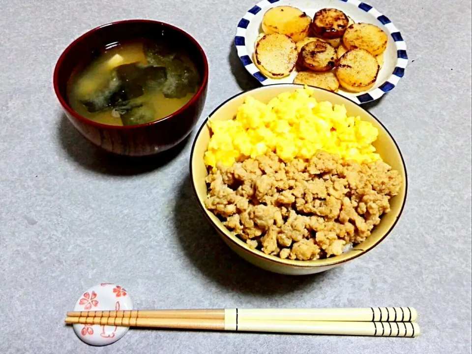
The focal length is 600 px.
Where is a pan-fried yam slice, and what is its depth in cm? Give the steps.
Pixel: (286, 22)
Opposite edges: (262, 18), (309, 26)
Span in the image = √((309 − 262)² + (26 − 18)²) = 48 px
Real span ≈ 4.1 cm
Distance = focal length × real span ÷ span in the image = 600 × 4.1 ÷ 48 = 51.2 cm
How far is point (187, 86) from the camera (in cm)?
43.2
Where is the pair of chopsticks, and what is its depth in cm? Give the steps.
Pixel: (264, 319)
Opposite edges: (68, 317), (417, 324)
Span in the image = √((417 − 68)² + (324 − 317)²) = 349 px
Real span ≈ 22.1 cm
Distance = focal length × real span ÷ span in the image = 600 × 22.1 ÷ 349 = 38.0 cm
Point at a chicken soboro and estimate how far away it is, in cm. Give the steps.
Pixel: (301, 202)
Opposite edges: (205, 202), (398, 191)
Span in the image = √((398 − 205)² + (202 − 191)²) = 193 px
Real span ≈ 12.1 cm
Distance = focal length × real span ÷ span in the image = 600 × 12.1 ÷ 193 = 37.6 cm
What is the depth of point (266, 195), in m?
0.377
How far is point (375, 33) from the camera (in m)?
0.518
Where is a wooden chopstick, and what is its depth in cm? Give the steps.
Pixel: (264, 324)
Opposite edges: (65, 319), (419, 329)
Span in the image = √((419 − 65)² + (329 − 319)²) = 354 px
Real span ≈ 22.4 cm
Distance = focal length × real span ÷ span in the image = 600 × 22.4 ÷ 354 = 38.0 cm
